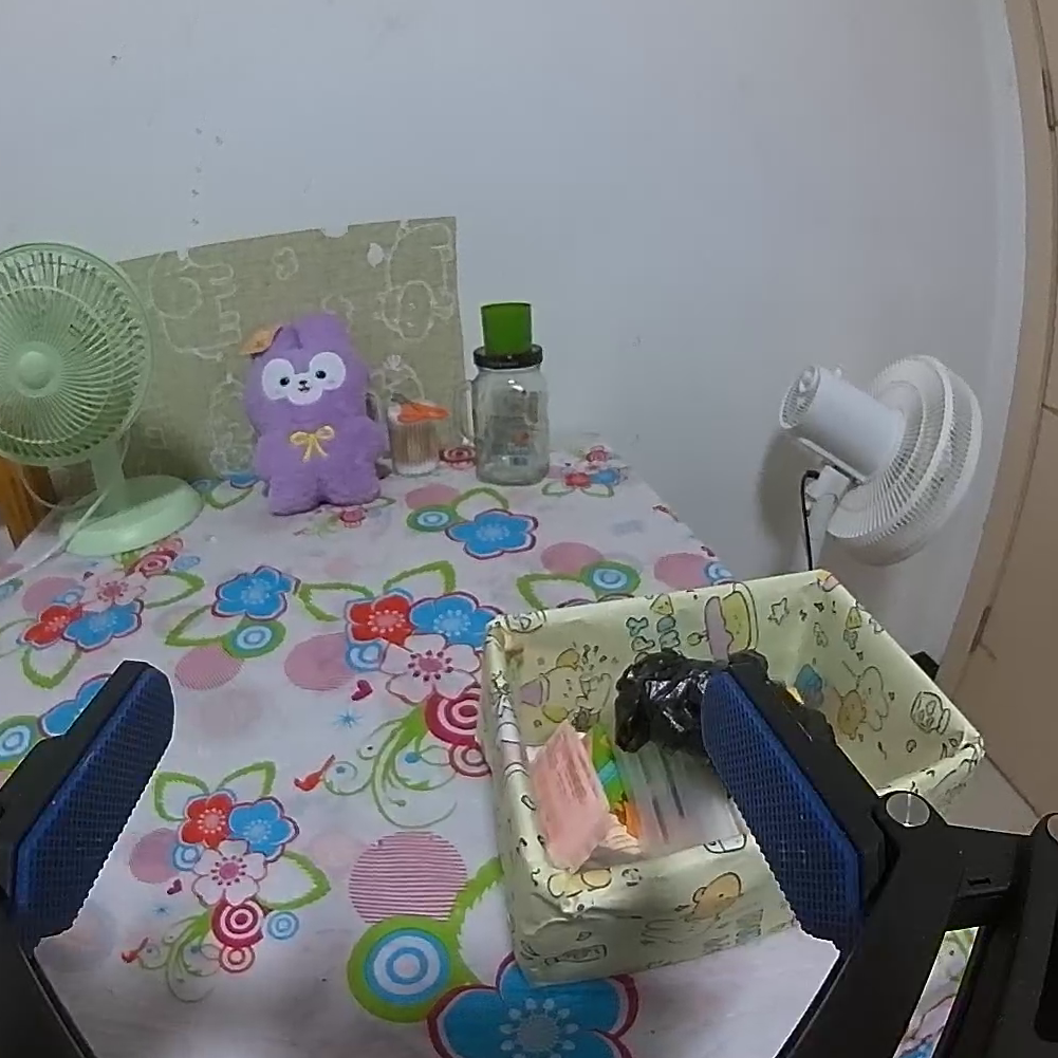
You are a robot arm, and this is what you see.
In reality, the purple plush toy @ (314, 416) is 13.1 cm wide.
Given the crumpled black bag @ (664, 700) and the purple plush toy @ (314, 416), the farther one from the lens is the purple plush toy.
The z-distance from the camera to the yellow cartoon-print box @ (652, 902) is 17.0 cm.
